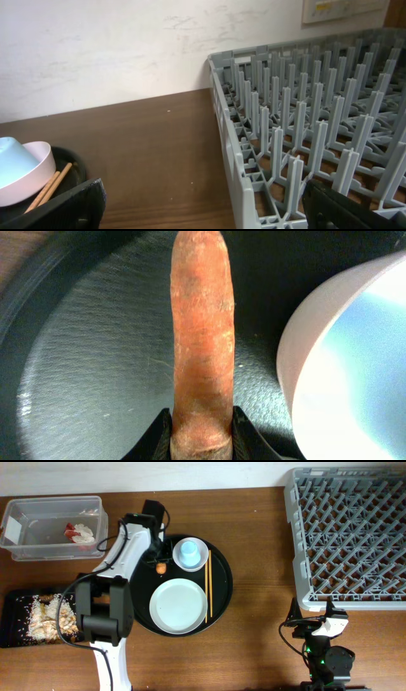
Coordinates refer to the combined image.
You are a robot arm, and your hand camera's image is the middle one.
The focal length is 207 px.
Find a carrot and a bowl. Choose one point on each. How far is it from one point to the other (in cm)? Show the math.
Carrot: pixel (203, 326), depth ≈ 7.7 cm
Bowl: pixel (317, 326), depth ≈ 8.1 cm
Difference in the image plane ≈ 4.5 cm
Depth difference = 8.1 - 7.7 = 0.4 cm
Distance = √(difference in the image plane² + depth difference²) = √(4.5² + 0.4²) = 4.5 cm
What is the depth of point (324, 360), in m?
0.13
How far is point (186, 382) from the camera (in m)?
0.08
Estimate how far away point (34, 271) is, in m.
0.10
